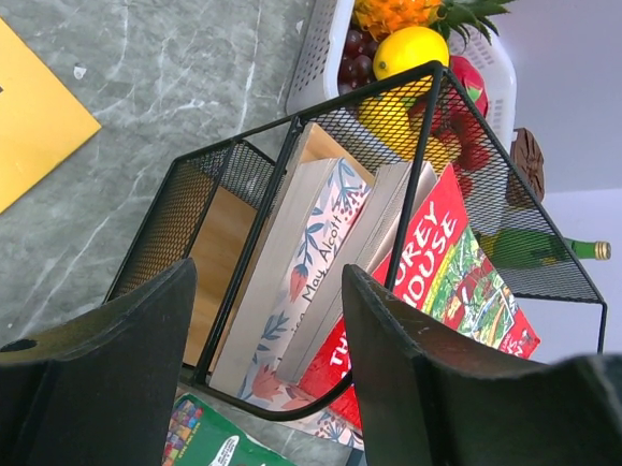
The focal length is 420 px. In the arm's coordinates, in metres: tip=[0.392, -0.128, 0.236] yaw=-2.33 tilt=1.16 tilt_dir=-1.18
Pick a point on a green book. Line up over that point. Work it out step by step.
Green book: pixel (205, 445)
Going straight down, the gripper lands at: (76, 266)
Gap right in the image ≈ 0.089 m
Gap up in the image ≈ -0.136 m
Image right, in the arm's axes = (cos(yaw), sin(yaw)) = (cos(-2.33), sin(-2.33)) = (-0.688, -0.725)
Image up, in the arm's axes = (-sin(yaw), cos(yaw)) = (0.725, -0.688)
Move = gap right × image right + gap up × image up = 0.089 × (-0.688, -0.725) + (-0.136) × (0.725, -0.688) = (-0.160, 0.029) m
New position = tip + move = (0.392, -0.128) + (-0.160, 0.029) = (0.232, -0.099) m
Length of the move = √((-0.160)² + 0.029²) = 0.163 m
Lined up to begin with (within 0.02 m)? 0.163 ≥ 0.02, so no
